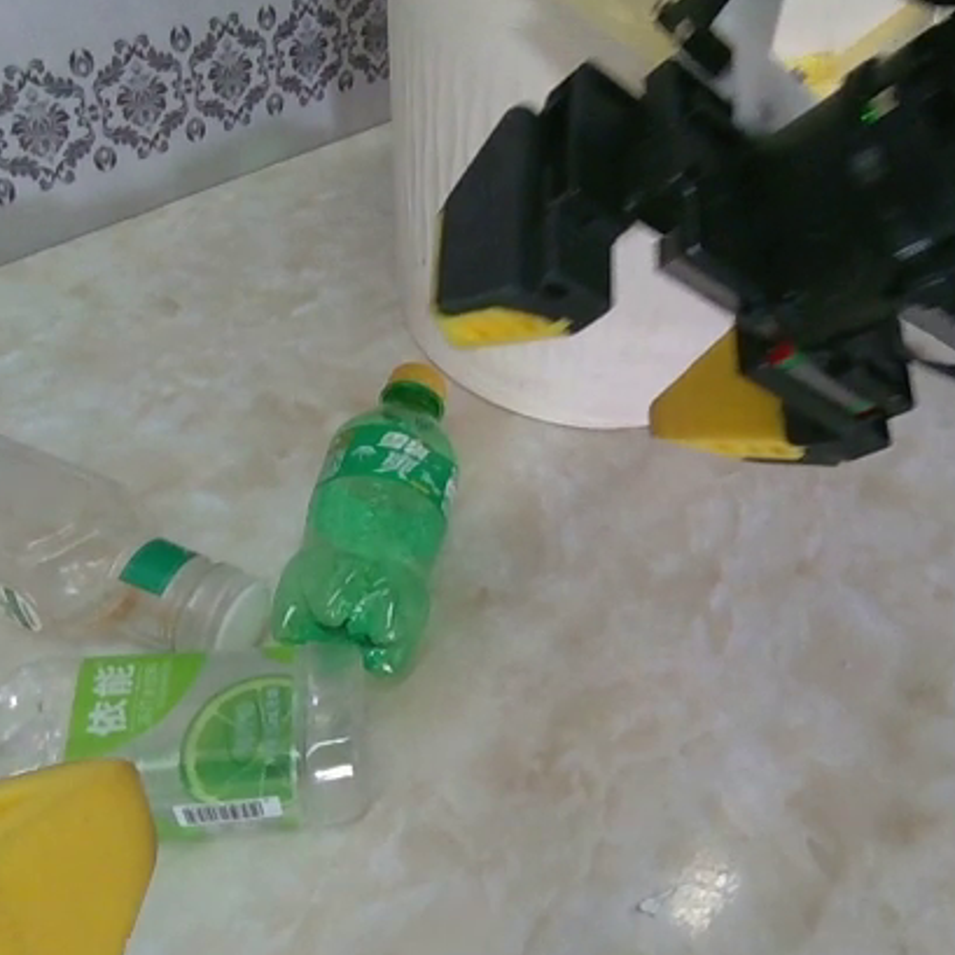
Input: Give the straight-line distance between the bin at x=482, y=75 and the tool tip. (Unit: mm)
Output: Approx. 347 millimeters
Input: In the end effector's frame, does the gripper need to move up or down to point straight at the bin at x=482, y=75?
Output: Up
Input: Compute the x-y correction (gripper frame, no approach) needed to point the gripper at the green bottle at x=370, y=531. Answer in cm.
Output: 9.7 centimeters to the left, 11.2 centimeters down
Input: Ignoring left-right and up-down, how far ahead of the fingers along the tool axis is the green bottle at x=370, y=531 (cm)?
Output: Approx. 25.8 centimeters
